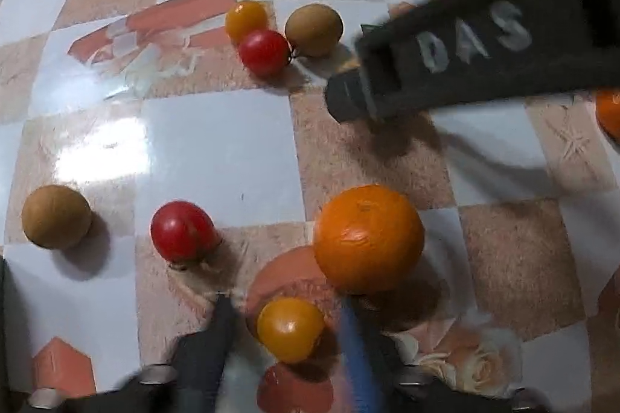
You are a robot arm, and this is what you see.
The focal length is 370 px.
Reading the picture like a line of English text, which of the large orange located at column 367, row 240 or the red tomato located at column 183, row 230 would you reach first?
The red tomato
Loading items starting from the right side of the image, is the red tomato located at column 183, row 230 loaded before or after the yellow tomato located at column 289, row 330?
After
